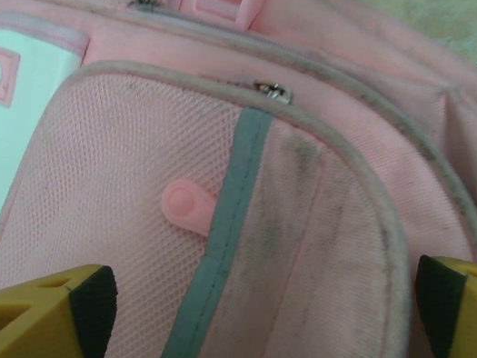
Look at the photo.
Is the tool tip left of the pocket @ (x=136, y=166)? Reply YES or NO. NO.
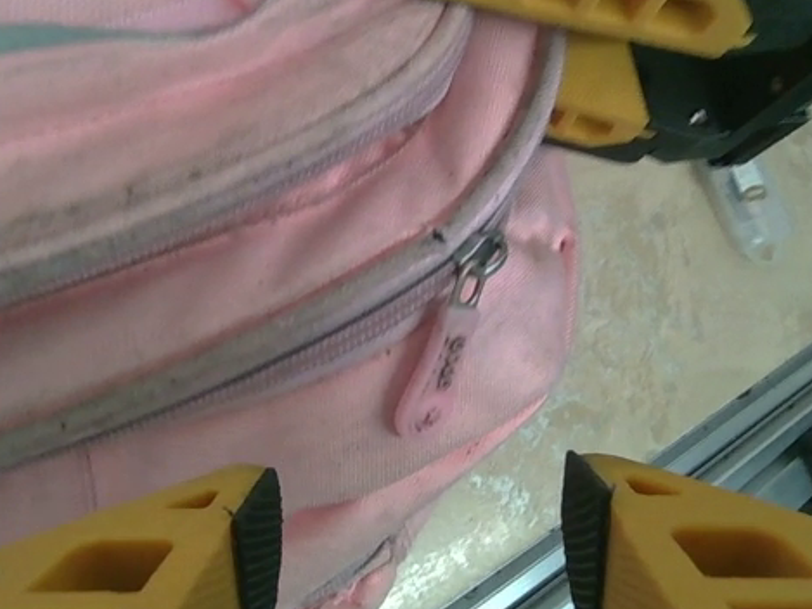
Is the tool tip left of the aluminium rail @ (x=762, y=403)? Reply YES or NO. YES.
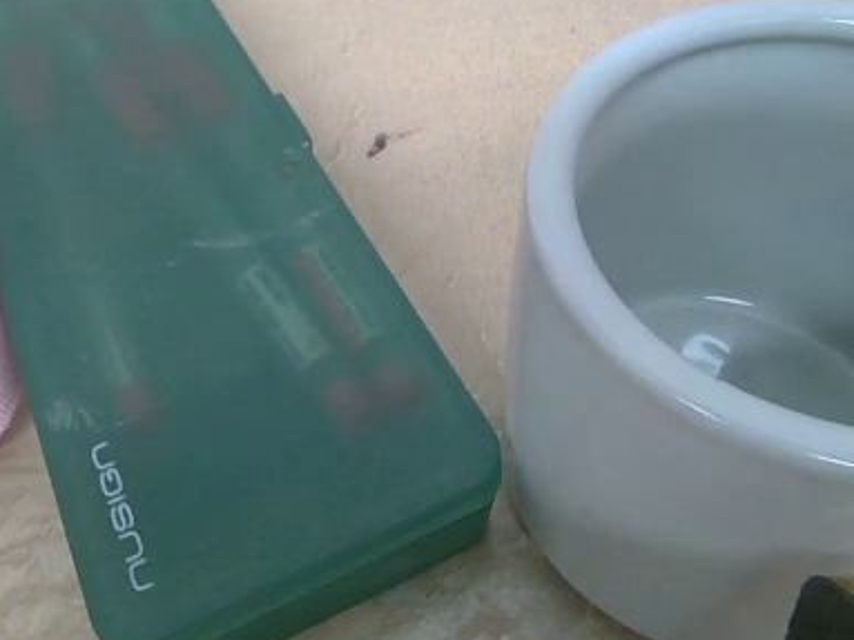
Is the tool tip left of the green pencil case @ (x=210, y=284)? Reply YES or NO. NO.
